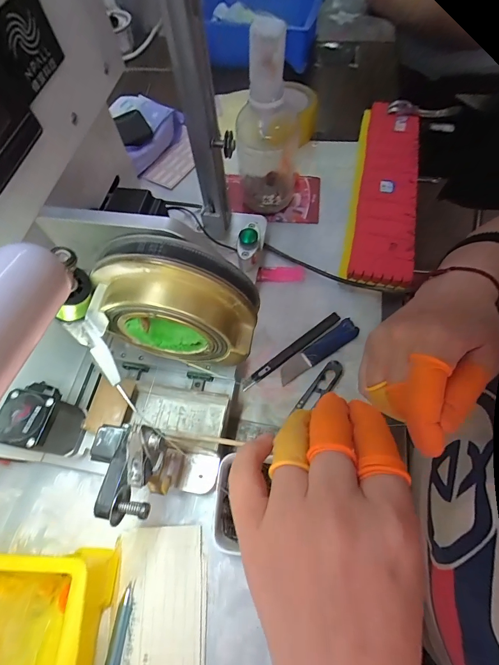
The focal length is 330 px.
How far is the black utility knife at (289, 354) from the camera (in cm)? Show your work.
Opposite edges: (242, 387), (339, 315)
Physical span parallel to the image plane ~ 13.7 cm
Apparent span = sqrt((339 - 242)**2 + (387 - 315)**2) = 121 px
Distance from the camera = focal length * physical span / apparent span = 330 * 13.7 / 121 = 37.4 cm
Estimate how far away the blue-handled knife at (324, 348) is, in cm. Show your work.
Opposite edges: (281, 381), (354, 324)
Physical span parallel to the image plane ~ 10.5 cm
Apparent span = sqrt((354 - 281)**2 + (381 - 324)**2) = 93 px
Distance from the camera = focal length * physical span / apparent span = 330 * 10.5 / 93 = 37.3 cm
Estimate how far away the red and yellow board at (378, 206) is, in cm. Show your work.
Opposite edges: (401, 113), (376, 286)
Physical span parallel to the image plane ~ 24.3 cm
Apparent span = sqrt((401 - 376)**2 + (286 - 113)**2) = 175 px
Distance from the camera = focal length * physical span / apparent span = 330 * 24.3 / 175 = 45.8 cm
